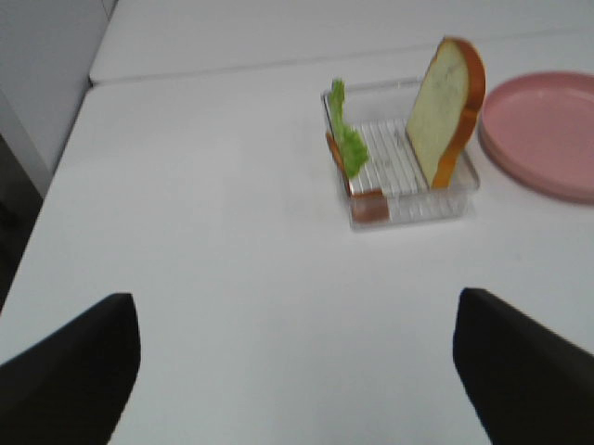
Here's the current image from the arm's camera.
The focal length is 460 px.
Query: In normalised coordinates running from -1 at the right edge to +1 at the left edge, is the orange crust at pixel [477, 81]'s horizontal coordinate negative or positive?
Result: negative
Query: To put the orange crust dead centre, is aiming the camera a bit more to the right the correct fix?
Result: yes
